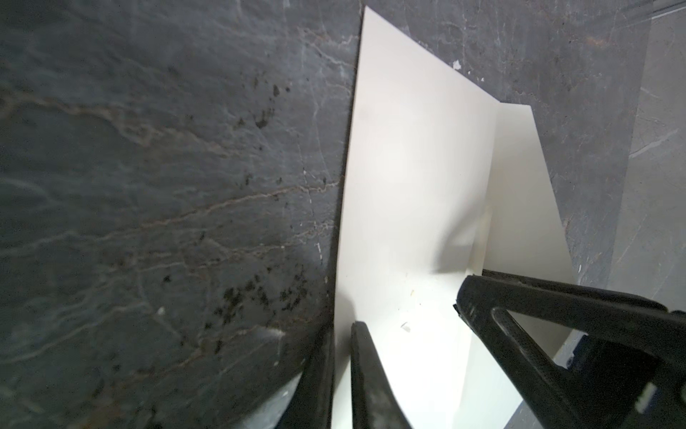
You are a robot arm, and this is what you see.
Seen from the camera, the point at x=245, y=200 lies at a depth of 75mm.
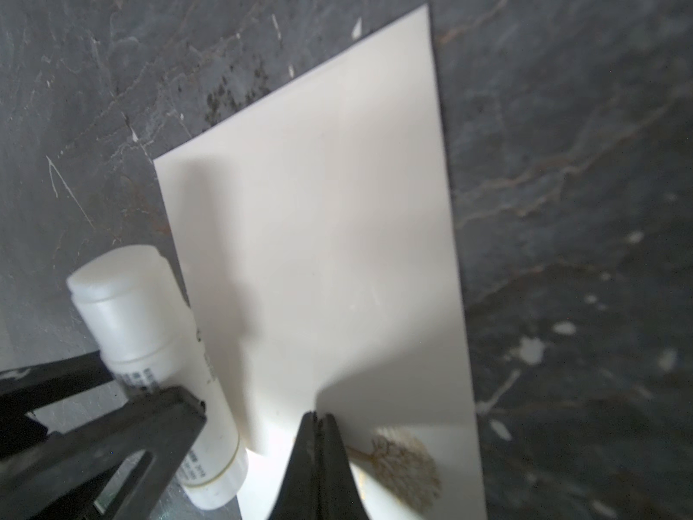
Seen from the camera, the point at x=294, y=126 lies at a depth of 79mm.
